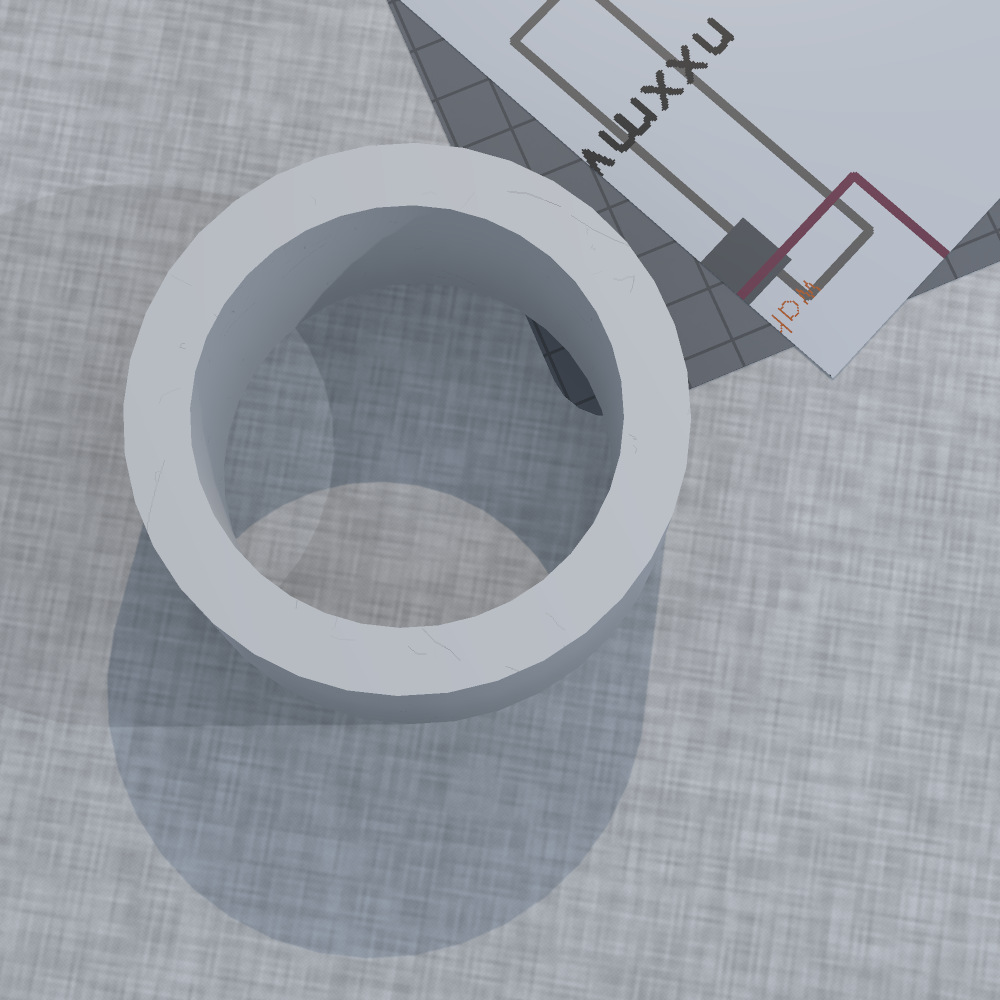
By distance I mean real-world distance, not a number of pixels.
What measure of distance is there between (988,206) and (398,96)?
0.396 feet

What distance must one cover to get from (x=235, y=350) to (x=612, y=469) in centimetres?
7.7

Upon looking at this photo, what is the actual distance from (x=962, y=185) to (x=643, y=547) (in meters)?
0.117

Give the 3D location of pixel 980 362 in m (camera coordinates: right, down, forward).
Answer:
(0.095, -0.027, 0.451)

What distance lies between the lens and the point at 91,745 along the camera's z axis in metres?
0.437

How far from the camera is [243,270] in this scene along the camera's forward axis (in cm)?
40.5

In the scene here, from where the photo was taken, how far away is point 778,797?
43.4cm

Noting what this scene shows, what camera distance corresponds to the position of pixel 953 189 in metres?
0.457

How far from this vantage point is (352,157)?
409mm

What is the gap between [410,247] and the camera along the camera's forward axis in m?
0.431

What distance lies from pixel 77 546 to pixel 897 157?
180 millimetres

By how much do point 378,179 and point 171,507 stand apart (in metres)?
0.069

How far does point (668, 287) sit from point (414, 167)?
0.226 feet

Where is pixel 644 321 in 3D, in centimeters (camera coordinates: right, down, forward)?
(2.5, -3.1, 40.3)

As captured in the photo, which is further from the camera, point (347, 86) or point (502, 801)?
point (347, 86)

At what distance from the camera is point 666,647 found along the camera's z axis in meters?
0.440

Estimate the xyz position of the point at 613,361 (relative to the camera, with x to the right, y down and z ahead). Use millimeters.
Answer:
(20, -25, 406)

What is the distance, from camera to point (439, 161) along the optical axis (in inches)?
16.09

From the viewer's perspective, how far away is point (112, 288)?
1.492 feet
